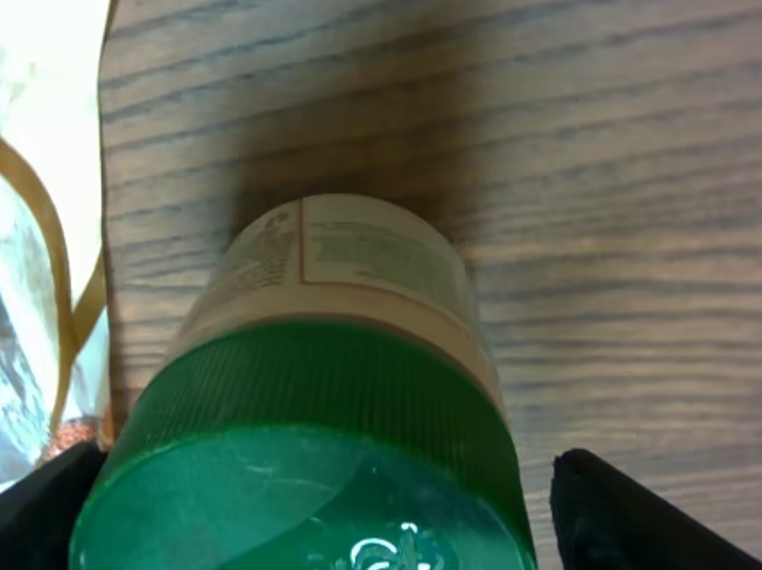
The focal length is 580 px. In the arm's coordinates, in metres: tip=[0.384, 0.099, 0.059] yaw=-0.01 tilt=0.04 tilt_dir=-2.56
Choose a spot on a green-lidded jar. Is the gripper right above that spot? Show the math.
Green-lidded jar: at (309, 471)
Where the gripper would land: (356, 291)
Error right in the image ≈ -0.003 m
Error up in the image ≈ 0.022 m, ignoring height (the point only appears below the landing spot because of the viewpoint)
Image right, in the arm's axes = (cos(yaw), sin(yaw)) = (cos(-0.01), sin(-0.01)) = (1.000, -0.010)
Image up, in the arm's axes = (-sin(yaw), cos(yaw)) = (0.010, 1.000)
Move = error right × image right + error up × image up = -0.003 × (1.000, -0.010) + 0.022 × (0.010, 1.000) = (-0.003, 0.022) m
New position = tip + move = (0.384, 0.099) + (-0.003, 0.022) = (0.381, 0.121) m
Distance to move = √((-0.003)² + 0.022²) = 0.022 m
Lined up (within 0.02 m)? 0.022 ≥ 0.02, so no
